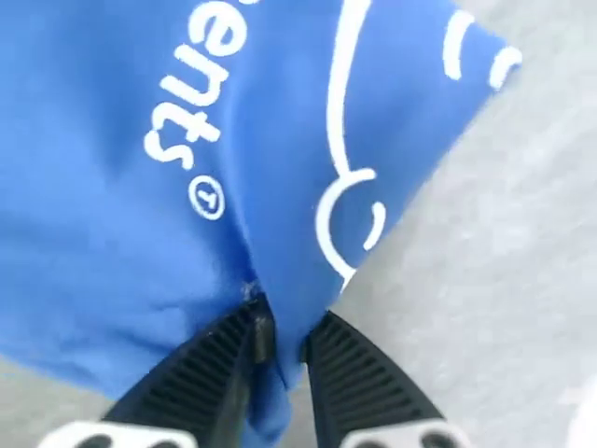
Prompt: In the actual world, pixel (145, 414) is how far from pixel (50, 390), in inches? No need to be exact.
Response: 4 in

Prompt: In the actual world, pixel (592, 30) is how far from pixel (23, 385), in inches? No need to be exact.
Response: 11 in

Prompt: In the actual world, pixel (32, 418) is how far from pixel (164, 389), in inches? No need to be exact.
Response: 4 in

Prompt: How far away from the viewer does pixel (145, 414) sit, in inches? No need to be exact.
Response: 3 in

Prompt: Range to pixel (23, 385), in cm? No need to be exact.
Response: 15 cm

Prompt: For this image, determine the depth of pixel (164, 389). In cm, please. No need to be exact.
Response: 8 cm

